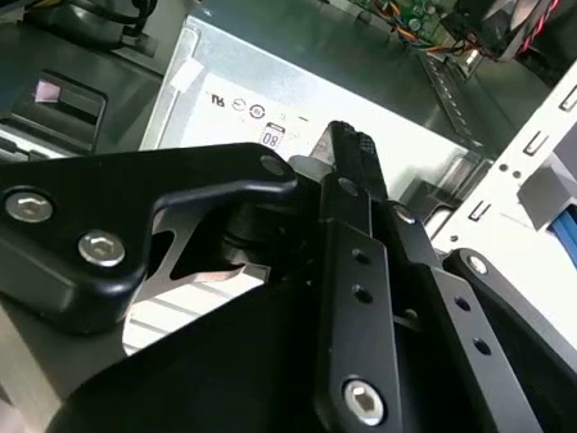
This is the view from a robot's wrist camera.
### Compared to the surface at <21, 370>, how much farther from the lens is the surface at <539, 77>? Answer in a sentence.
From the viewpoint, the surface at <539, 77> is farther than the surface at <21, 370> by approximately 129 millimetres.

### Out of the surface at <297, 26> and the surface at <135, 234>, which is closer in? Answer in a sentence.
Between the surface at <297, 26> and the surface at <135, 234>, the lens is nearest to the surface at <135, 234>.

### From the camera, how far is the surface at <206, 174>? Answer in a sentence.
The surface at <206, 174> appears at a camera distance of 99 millimetres.

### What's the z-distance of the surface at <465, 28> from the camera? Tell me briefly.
The surface at <465, 28> is at a depth of 230 millimetres.

